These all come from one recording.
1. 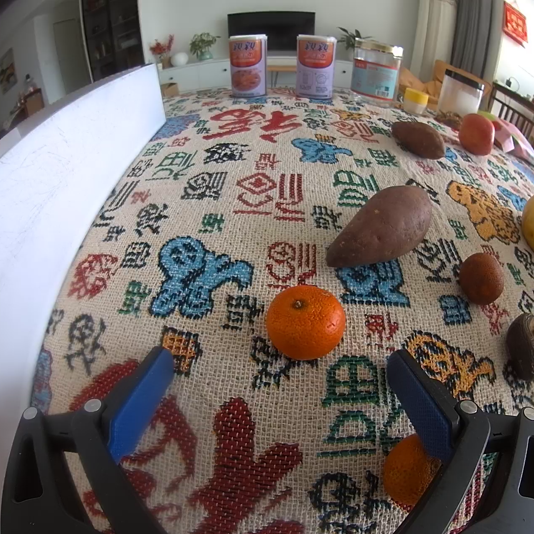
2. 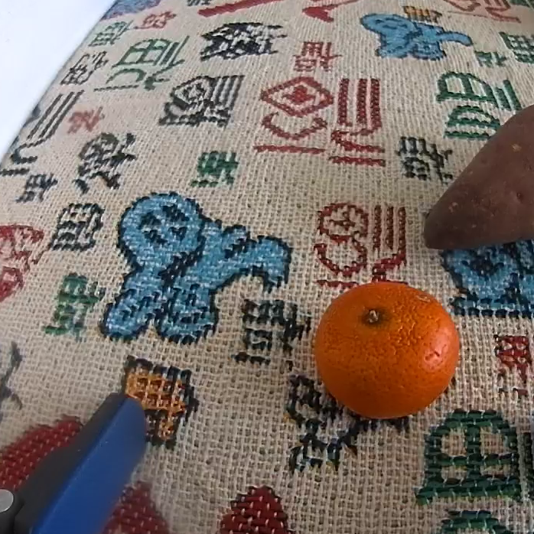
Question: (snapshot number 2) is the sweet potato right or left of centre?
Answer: Right.

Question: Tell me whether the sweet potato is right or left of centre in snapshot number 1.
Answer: Right.

